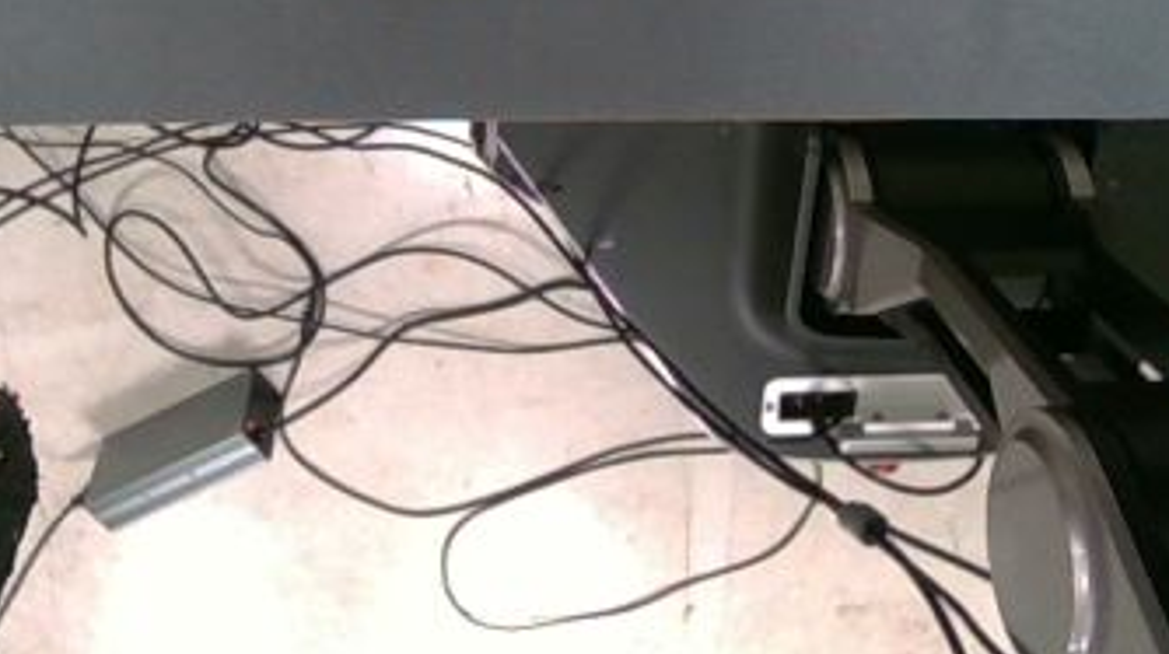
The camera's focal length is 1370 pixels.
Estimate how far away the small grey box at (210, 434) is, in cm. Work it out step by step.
True span ≈ 23.3 cm
Edge pixels: (86, 490), (278, 405)
Apparent span = √((278 - 86)² + (490 - 405)²) = 210 px
Depth = focal length · true span / apparent span = 1370 · 23.3 / 210 = 152.0 cm
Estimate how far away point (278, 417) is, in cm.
149.4
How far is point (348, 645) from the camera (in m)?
1.728
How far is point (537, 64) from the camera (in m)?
0.248
